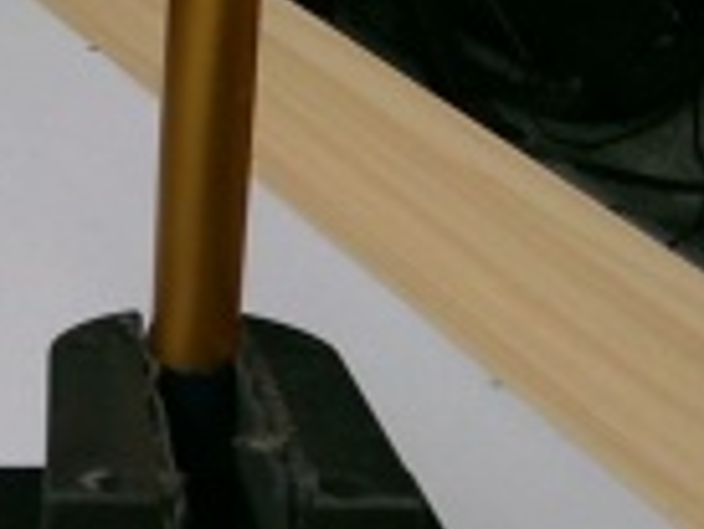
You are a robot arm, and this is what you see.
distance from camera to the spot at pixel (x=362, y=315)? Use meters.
About 0.336 meters.
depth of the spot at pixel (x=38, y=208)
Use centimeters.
About 35.4 centimeters.
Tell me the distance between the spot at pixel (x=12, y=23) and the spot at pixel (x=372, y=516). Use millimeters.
About 387 millimeters.
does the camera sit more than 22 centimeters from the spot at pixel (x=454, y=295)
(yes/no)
Yes.
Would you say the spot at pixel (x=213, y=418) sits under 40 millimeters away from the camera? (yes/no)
No.
